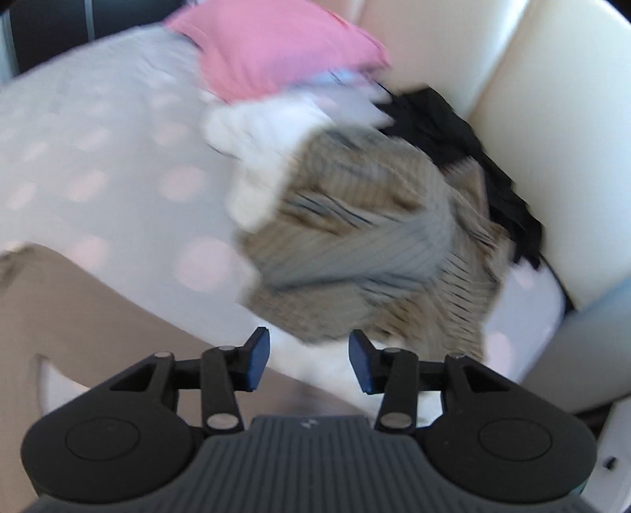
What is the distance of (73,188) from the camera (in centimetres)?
37.4

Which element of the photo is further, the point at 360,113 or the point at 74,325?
the point at 360,113

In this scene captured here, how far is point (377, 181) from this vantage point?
13.03 inches

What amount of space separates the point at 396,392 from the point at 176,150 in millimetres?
517

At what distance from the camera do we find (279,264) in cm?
27.1

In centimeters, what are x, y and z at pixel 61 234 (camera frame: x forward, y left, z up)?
(32.9, 37.6, 5.1)

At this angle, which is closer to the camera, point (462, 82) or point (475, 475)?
point (475, 475)

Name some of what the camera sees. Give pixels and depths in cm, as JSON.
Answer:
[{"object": "striped shirt", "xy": [374, 244], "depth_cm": 27.8}, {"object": "pink pillow", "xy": [276, 51], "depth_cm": 54.5}, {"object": "cream headboard", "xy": [531, 118], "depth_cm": 38.6}]

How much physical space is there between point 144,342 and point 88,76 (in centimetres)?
92.4

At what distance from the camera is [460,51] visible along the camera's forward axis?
1.474 ft

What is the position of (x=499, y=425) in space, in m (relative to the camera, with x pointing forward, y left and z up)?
(0.049, -0.042, -0.035)

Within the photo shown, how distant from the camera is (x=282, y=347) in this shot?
11.13 inches

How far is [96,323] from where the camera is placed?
282 millimetres

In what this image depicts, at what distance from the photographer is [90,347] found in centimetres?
26.6

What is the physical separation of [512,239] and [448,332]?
0.805 feet

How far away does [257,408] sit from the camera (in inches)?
10.62

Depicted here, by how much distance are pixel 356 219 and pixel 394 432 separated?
24.2 centimetres

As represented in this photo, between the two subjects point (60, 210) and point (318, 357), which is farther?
point (60, 210)
